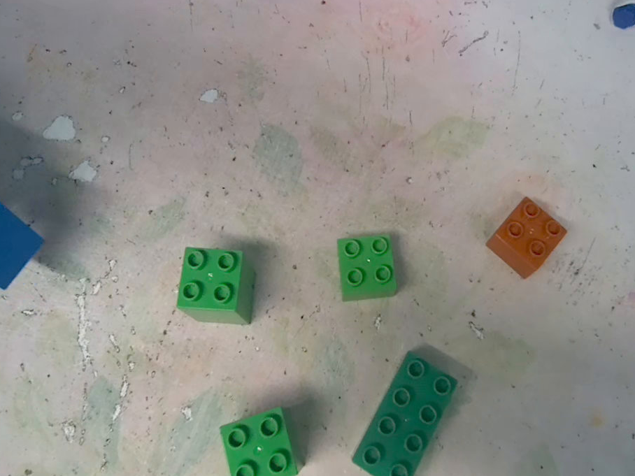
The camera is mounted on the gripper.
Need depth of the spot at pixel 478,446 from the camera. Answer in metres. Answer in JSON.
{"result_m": 0.256}
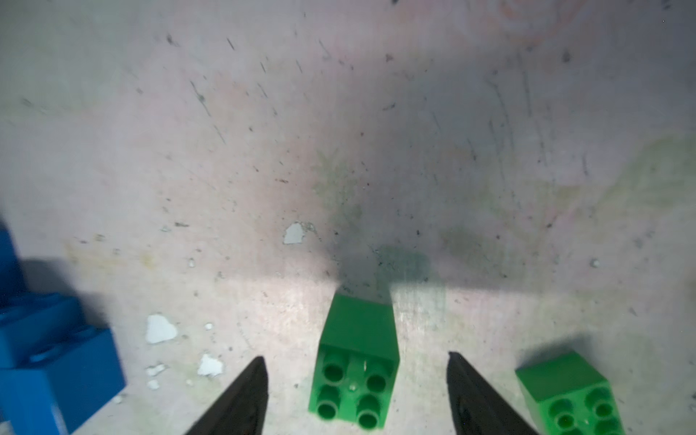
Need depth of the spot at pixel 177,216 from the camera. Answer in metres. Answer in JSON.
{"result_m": 0.130}
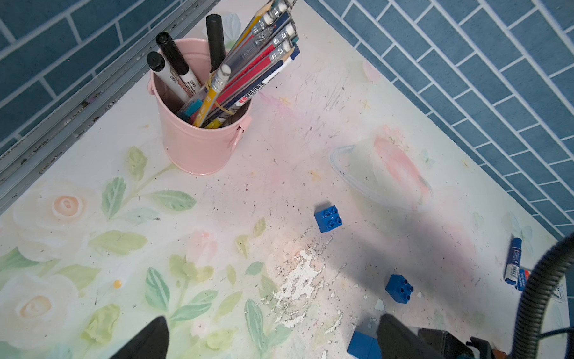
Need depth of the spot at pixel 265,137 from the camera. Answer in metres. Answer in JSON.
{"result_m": 0.352}
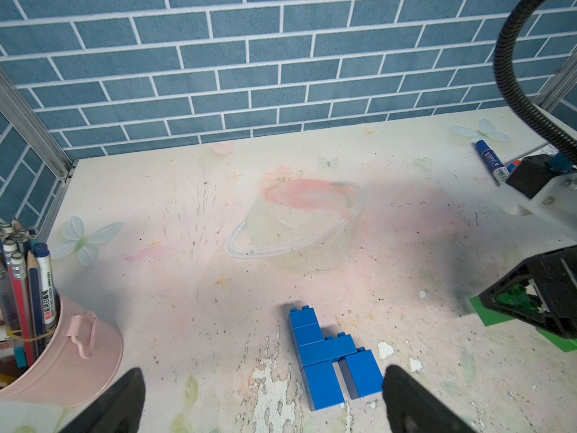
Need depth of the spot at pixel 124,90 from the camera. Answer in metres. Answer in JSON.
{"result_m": 0.449}
